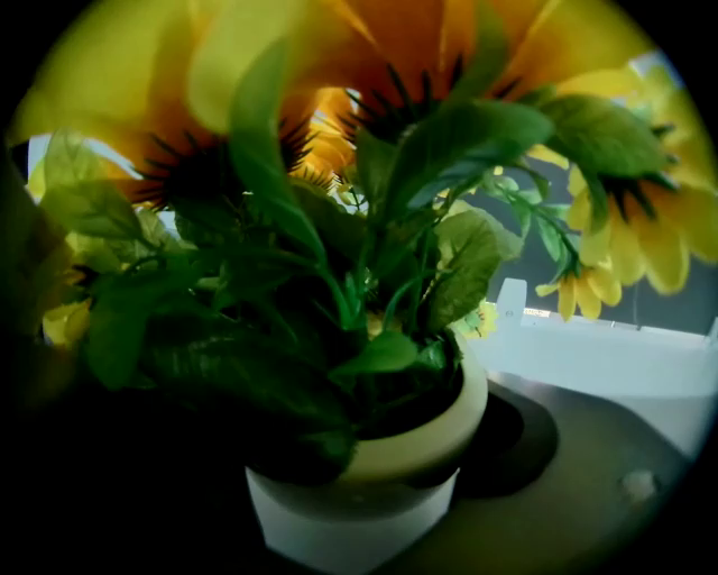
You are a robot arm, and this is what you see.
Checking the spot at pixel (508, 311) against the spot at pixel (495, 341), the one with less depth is the spot at pixel (495, 341).
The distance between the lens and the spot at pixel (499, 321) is 190 mm.
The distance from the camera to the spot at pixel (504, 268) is 186 mm.
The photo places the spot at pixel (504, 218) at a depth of 166 mm.
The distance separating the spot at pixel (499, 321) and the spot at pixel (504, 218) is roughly 137 mm.
